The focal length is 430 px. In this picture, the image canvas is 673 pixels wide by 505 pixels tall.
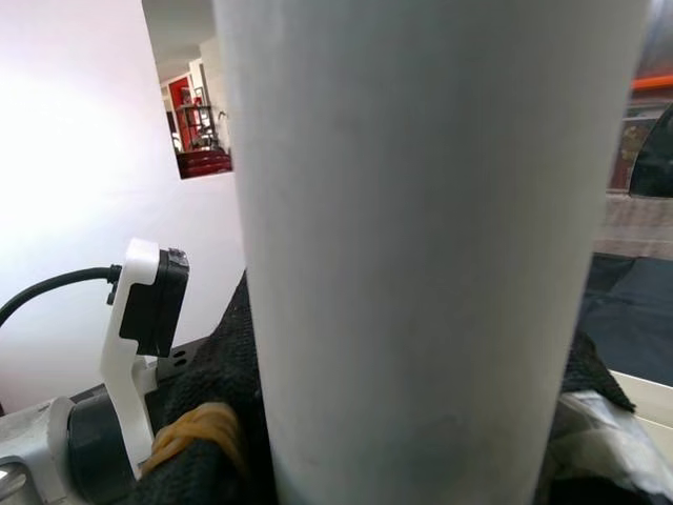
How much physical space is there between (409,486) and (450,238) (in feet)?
0.123

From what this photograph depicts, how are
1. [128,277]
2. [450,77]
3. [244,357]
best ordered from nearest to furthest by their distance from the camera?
1. [450,77]
2. [244,357]
3. [128,277]

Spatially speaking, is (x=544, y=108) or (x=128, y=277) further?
(x=128, y=277)

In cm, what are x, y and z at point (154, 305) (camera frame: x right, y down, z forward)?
(-6.6, 2.1, 15.1)

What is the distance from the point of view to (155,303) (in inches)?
5.93

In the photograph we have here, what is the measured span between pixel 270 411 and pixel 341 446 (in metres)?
0.012

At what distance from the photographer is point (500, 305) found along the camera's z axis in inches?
2.06

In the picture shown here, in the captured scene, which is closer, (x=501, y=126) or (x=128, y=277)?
(x=501, y=126)

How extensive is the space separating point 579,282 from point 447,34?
0.123 ft

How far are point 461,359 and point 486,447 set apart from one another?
0.016 m

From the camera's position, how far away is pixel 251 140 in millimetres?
54

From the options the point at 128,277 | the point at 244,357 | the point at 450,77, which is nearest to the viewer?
the point at 450,77

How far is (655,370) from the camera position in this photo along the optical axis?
41.9 centimetres

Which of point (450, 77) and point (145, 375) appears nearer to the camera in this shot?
point (450, 77)

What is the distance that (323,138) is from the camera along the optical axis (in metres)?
0.048

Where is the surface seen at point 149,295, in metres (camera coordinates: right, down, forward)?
(-0.067, 0.017, 0.150)

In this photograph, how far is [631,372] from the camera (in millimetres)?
418

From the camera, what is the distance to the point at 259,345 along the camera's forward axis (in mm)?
64

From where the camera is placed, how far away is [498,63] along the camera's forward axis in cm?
4.3

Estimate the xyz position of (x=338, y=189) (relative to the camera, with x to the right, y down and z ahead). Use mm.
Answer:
(0, -7, 49)

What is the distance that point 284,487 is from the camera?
6.5 cm

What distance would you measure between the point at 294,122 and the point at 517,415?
0.050 meters

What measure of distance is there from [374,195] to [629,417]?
0.054 metres
